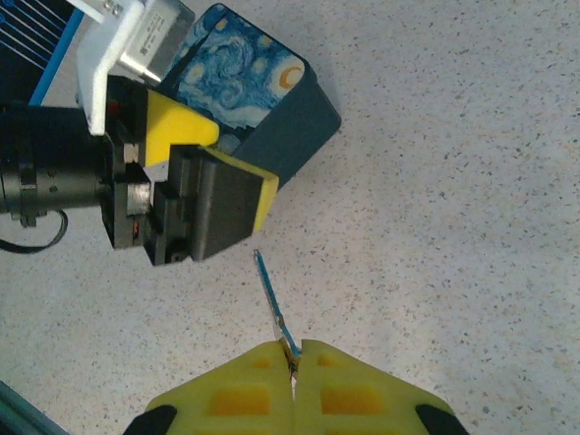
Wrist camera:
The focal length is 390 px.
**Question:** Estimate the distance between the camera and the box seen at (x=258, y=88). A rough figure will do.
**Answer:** 310 millimeters

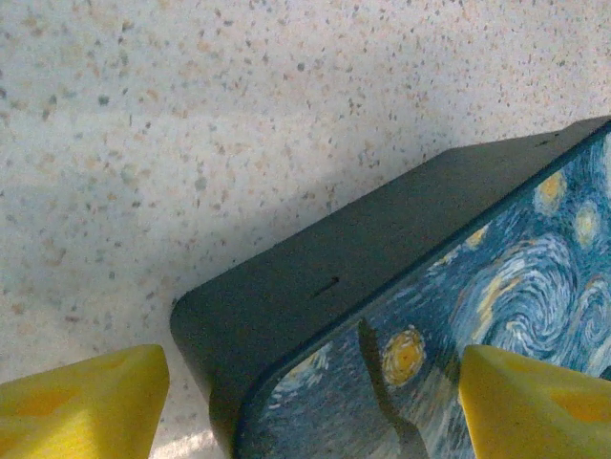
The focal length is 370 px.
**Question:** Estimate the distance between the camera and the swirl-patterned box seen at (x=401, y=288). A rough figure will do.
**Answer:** 78 millimeters

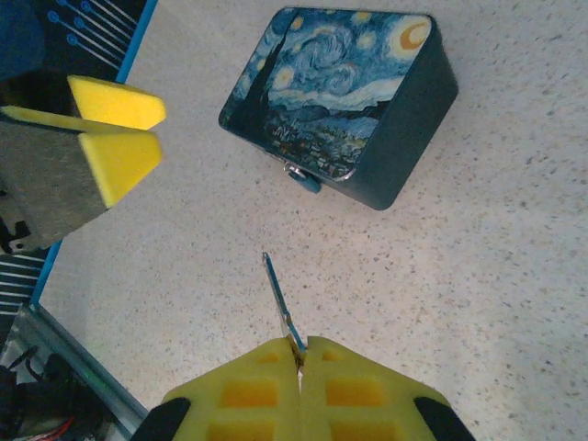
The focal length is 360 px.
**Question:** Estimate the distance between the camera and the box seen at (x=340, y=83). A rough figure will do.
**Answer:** 267 millimeters

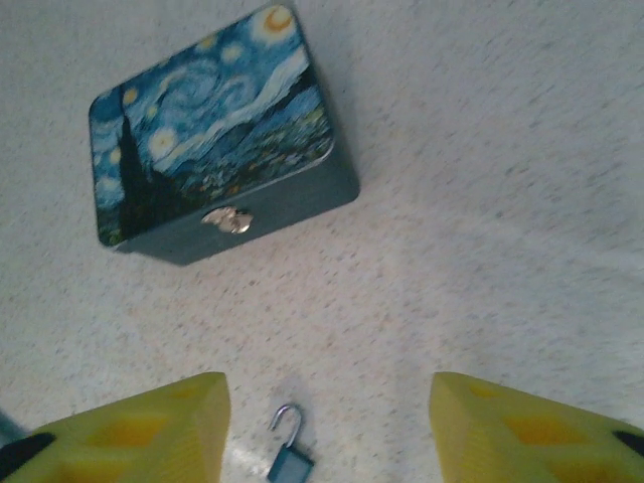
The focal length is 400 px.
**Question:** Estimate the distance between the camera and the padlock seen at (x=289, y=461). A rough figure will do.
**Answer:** 253 millimeters

